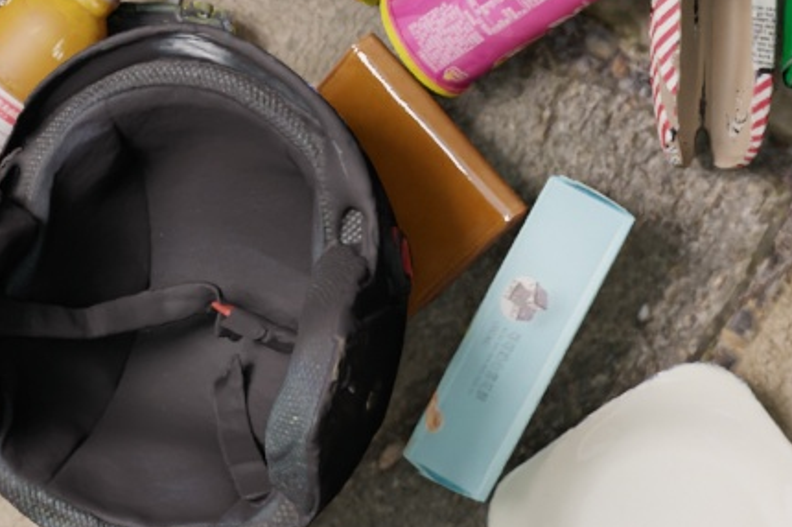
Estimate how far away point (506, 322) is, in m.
0.889
